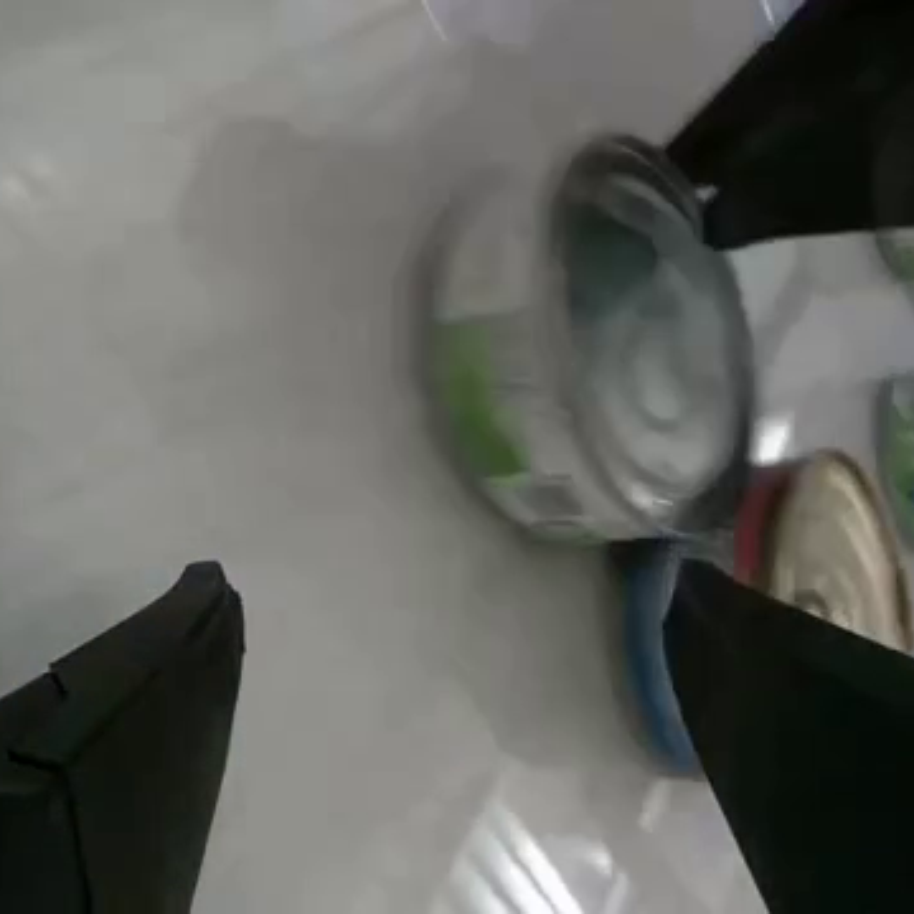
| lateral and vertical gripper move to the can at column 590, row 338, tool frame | right by 31 mm, up by 24 mm |
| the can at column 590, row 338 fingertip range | 71 mm |
